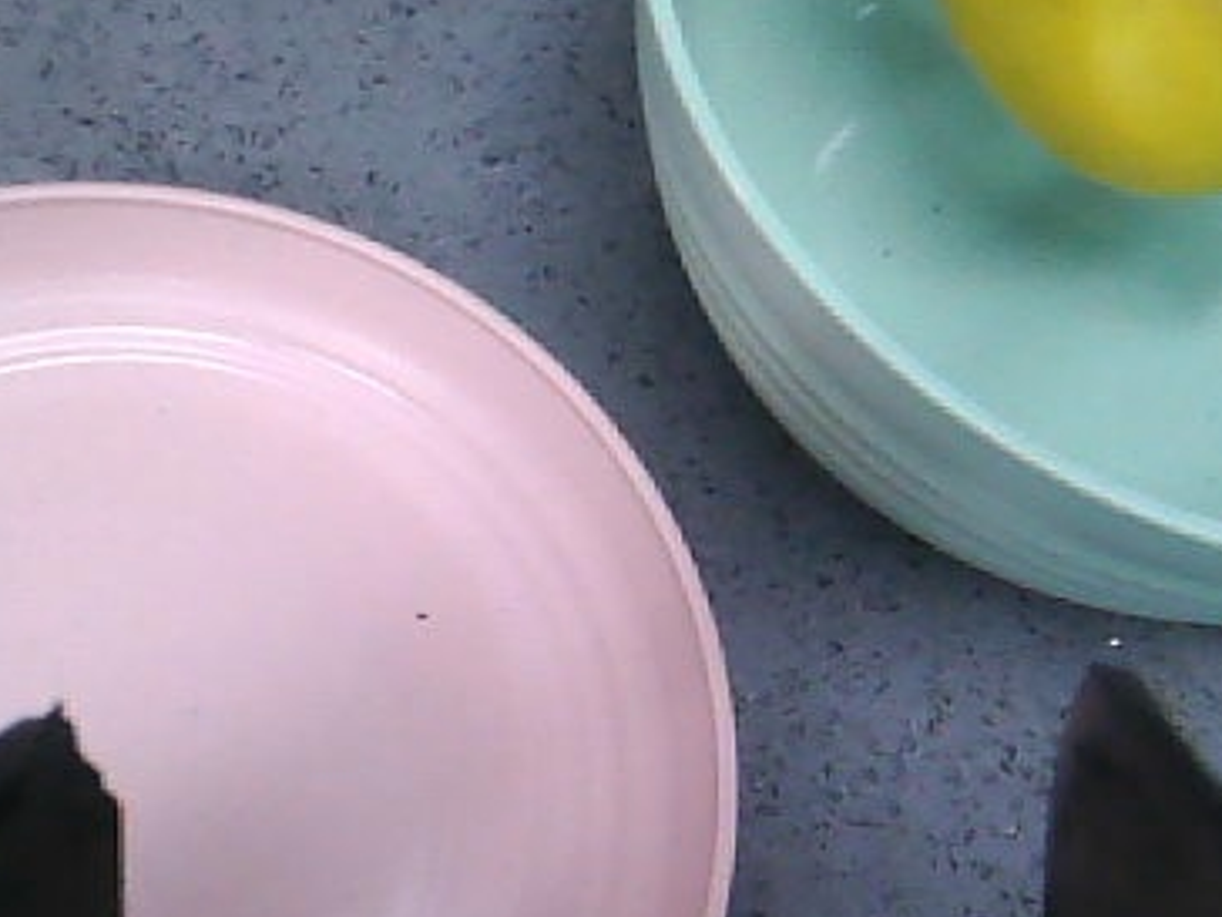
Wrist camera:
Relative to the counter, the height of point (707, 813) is 23 millimeters.
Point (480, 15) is 0 millimeters above the counter.
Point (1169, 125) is 73 millimeters above the counter.
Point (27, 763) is 164 millimeters above the counter.
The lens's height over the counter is 270 millimeters.
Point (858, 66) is 17 millimeters above the counter.
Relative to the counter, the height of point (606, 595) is 15 millimeters.
